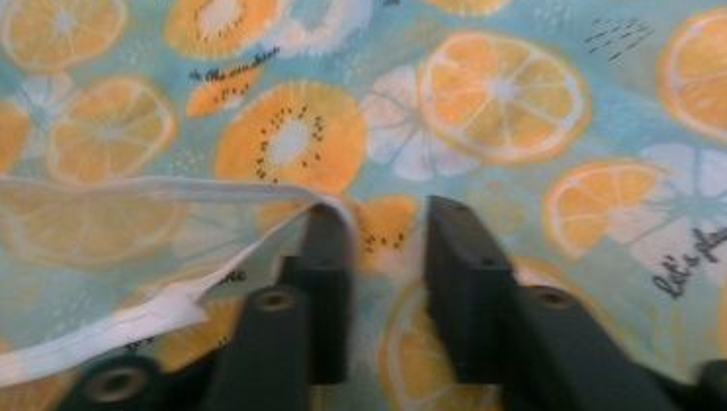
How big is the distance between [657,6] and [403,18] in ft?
0.250

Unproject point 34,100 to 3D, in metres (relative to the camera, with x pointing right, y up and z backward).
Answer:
(-0.126, 0.040, -0.157)

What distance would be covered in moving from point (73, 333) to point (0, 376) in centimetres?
1.6

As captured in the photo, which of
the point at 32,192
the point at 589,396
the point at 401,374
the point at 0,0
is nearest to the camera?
the point at 589,396

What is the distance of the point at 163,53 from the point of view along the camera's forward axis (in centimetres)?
15.6

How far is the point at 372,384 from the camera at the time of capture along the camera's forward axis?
0.100 meters

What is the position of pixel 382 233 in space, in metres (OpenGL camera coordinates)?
(0.005, -0.008, -0.117)

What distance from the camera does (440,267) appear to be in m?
0.081

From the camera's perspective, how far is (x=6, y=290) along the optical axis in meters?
0.107

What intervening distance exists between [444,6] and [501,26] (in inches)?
0.82

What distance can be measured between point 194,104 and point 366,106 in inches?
2.38

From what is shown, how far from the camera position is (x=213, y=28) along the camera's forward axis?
0.517ft

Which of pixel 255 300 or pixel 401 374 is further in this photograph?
pixel 401 374

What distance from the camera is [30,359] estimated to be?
9.1 cm

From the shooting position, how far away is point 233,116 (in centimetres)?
14.1

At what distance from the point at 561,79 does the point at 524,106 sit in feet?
0.047

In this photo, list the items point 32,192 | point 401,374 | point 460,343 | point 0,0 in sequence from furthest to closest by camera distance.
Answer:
point 0,0, point 32,192, point 401,374, point 460,343

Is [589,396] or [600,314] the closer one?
[589,396]

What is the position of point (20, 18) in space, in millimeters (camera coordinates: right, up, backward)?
(-139, 76, -167)

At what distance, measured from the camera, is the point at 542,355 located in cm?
5.9

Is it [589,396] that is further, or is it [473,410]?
[473,410]

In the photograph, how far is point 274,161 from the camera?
0.433 feet

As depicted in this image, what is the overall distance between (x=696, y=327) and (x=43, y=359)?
5.74 inches
